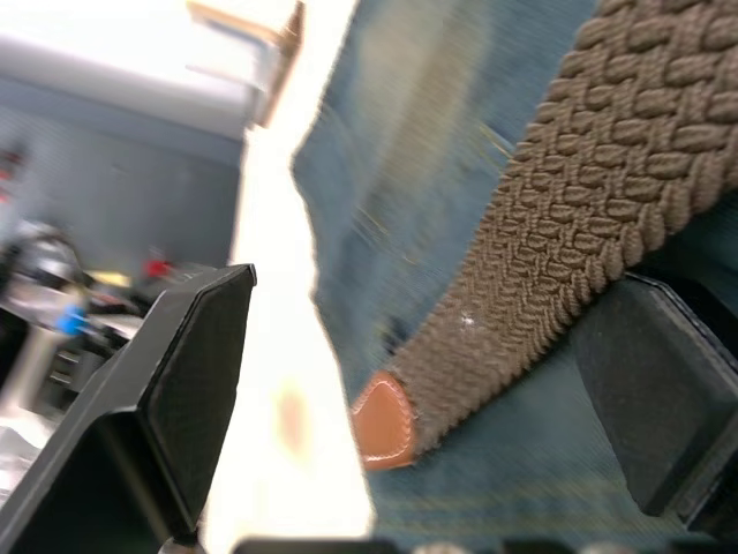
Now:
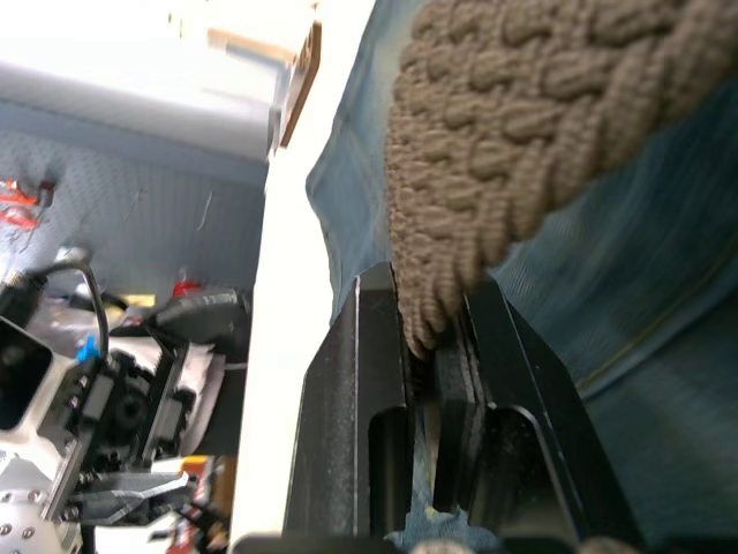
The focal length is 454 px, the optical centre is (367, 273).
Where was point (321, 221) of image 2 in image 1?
[304, 200]
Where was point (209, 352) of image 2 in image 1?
hidden
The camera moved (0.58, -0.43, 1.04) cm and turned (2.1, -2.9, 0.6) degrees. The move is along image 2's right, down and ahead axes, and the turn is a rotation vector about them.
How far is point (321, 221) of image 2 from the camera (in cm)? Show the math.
Same point in image 1: (304, 200)
Lens distortion: small
Corrected for the turn = (304, 200) rotated by (-2.1, 2.9, -0.6) degrees = (327, 218)
Parallax in x = 327 - 321 = 6 px, too small to triangulate
Depth ≈ 40.5 cm
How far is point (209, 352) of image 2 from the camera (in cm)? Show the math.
Same point in image 1: hidden, so can't triangulate
Depth ≈ 22.3 cm
